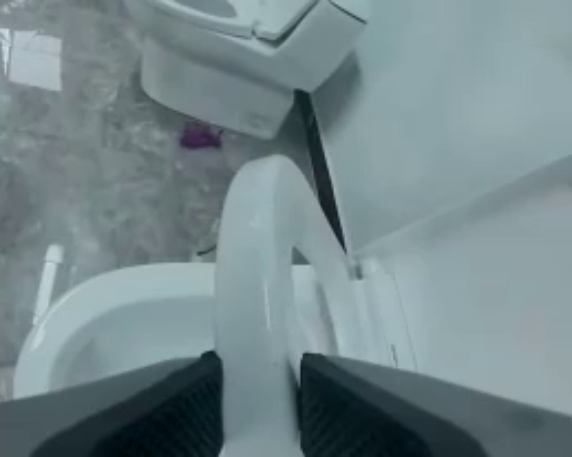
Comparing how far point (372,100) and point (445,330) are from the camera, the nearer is point (445,330).
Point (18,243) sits 730mm from the camera.
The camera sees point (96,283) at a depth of 410mm.
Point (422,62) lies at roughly 922mm from the camera.
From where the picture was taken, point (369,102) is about 1138mm away.
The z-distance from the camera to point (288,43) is 937mm.
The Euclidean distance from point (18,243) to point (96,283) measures 547mm.
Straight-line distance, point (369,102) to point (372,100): 13mm.
